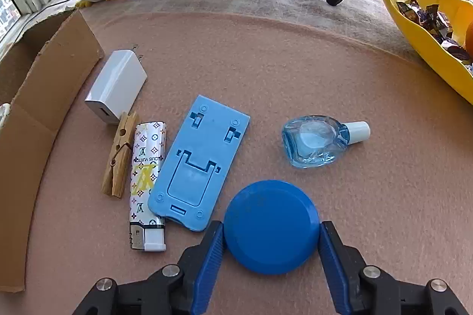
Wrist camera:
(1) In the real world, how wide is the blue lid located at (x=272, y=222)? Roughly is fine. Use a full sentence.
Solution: The real-world width of the blue lid located at (x=272, y=222) is close to 48 mm.
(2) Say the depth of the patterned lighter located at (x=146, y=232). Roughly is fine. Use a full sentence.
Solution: From the look of it, the patterned lighter located at (x=146, y=232) is 115 mm from the camera.
